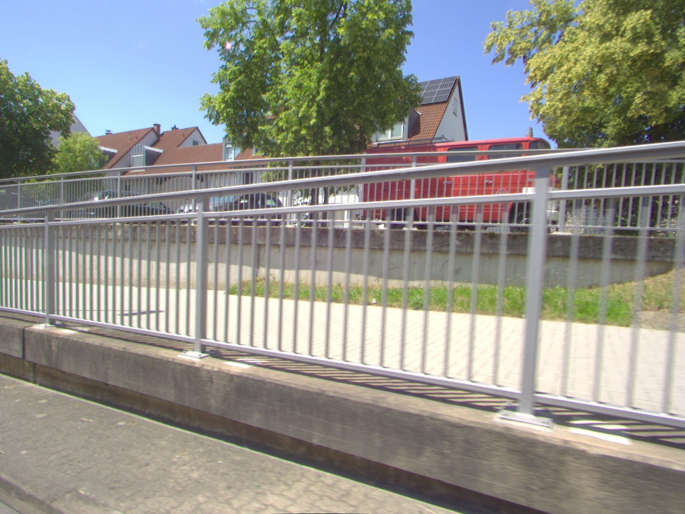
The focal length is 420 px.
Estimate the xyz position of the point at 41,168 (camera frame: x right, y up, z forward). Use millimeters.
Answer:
(-13940, 3927, 18768)

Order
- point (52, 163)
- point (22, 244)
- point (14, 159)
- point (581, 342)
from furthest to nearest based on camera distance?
point (52, 163) → point (14, 159) → point (22, 244) → point (581, 342)

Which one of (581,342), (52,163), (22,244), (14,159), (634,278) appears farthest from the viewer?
(52,163)

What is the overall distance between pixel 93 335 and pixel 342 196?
2654cm

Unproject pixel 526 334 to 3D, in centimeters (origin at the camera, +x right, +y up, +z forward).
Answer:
(200, -81, 468)

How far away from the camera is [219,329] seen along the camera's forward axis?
455 cm

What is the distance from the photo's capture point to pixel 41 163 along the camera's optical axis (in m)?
18.6

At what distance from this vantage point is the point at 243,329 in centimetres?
463

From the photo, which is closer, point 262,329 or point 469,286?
point 262,329

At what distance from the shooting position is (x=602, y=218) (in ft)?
21.8

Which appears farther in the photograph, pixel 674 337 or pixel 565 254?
pixel 565 254

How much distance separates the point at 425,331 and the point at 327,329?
1.11 m

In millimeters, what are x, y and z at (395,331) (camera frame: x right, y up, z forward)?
(594, -807, 4767)

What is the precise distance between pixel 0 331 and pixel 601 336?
681cm

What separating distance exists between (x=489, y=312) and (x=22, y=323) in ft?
19.1

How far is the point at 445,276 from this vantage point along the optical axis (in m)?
7.36

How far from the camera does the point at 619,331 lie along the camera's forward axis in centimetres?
482

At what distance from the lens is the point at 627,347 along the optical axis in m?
4.11

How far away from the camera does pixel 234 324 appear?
16.4 ft

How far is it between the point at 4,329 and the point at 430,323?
5116 millimetres

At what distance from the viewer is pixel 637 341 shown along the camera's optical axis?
432 centimetres

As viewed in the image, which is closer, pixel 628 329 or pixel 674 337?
pixel 674 337

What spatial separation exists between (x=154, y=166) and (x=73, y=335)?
6313 mm
